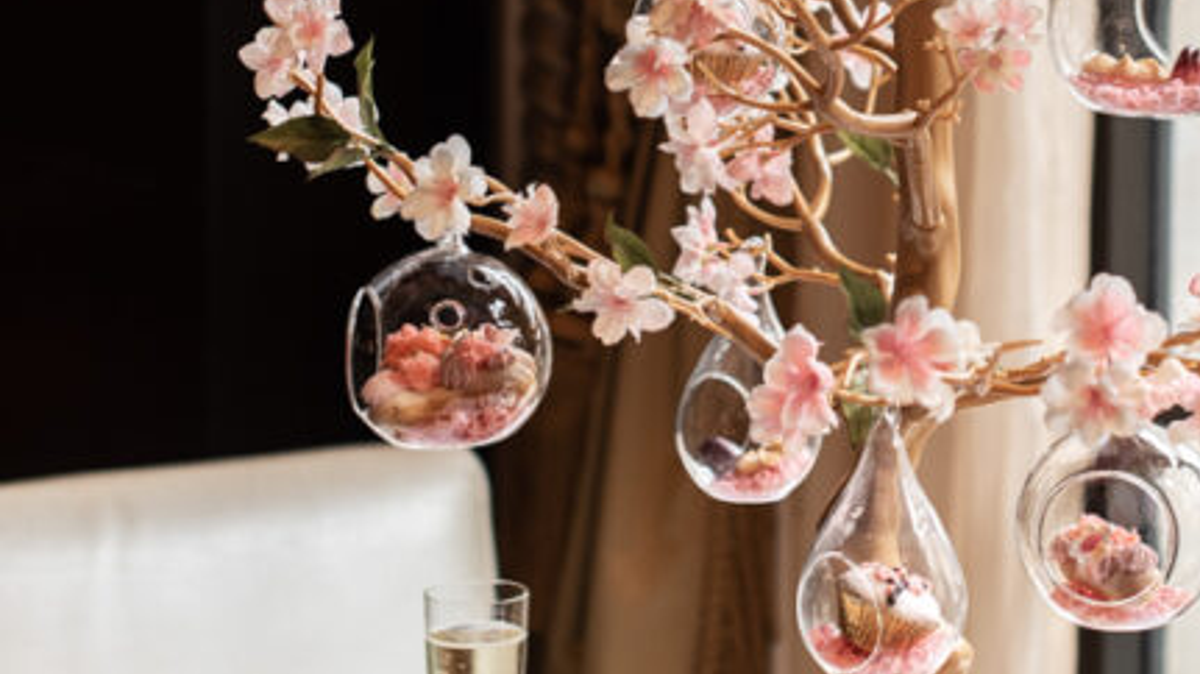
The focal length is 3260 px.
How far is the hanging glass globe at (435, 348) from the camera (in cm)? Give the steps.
Edges: (344, 348), (552, 348)
Physical size: about 10.8 cm
Apparent size = 552 - 344 = 208 px
Distance from the camera = focal length * physical size / apparent size = 3260 * 10.8 / 208 = 169.3 cm
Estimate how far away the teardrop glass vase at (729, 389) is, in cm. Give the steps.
Edges: (716, 335), (768, 505)
Physical size: about 9.1 cm
Apparent size = sqrt((768 - 716)^2 + (505 - 335)^2) = 178 px
Distance from the camera = focal length * physical size / apparent size = 3260 * 9.1 / 178 = 166.7 cm
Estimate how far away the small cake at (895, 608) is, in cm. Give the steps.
Edges: (837, 613), (941, 613)
Physical size: about 4.9 cm
Apparent size = 941 - 837 = 104 px
Distance from the camera = focal length * physical size / apparent size = 3260 * 4.9 / 104 = 153.6 cm
